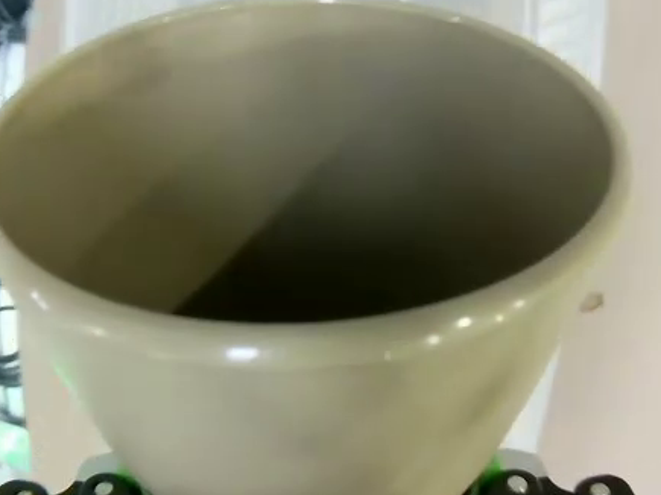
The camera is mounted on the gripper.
<question>Estimate the camera's range to point column 101, row 442. Round it.</question>
<answer>13 inches.</answer>
<question>What's the distance between point column 297, row 129 and point column 101, row 442? Round it.</question>
<answer>12 inches.</answer>
<question>is point column 584, row 394 behind point column 93, row 248 depth-wise
Reply YES or NO.</question>
<answer>YES.</answer>
<question>Give me the direct distance from point column 225, row 480 to point column 161, row 49. Round it.</question>
<answer>3 inches.</answer>
